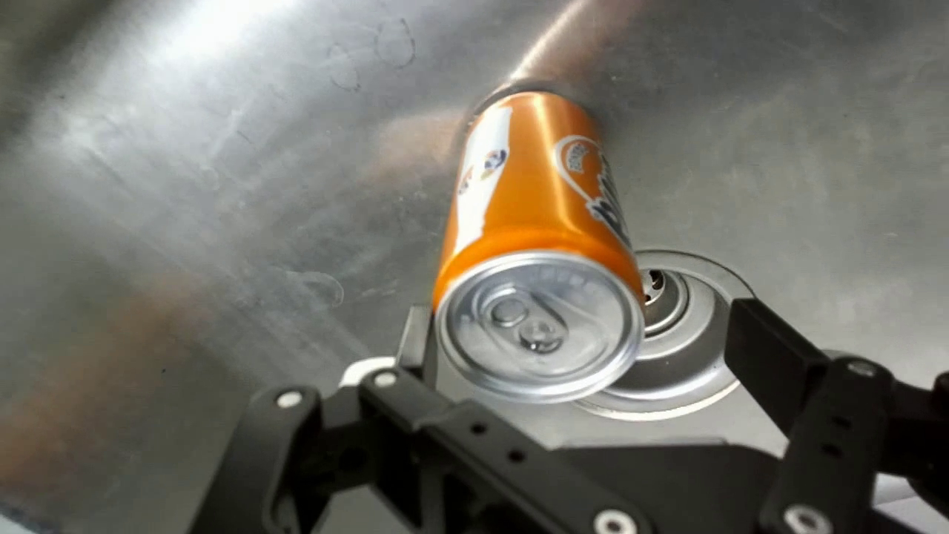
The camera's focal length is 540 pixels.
Prompt: How wide does the can measure in centimeters? A rough figure will do.
Response: 5 centimetres, roughly.

Prompt: If I'm looking through this camera, how far away is the round drain near (680, 379) in centimeters? A rough figure will do.
Response: About 30 centimetres.

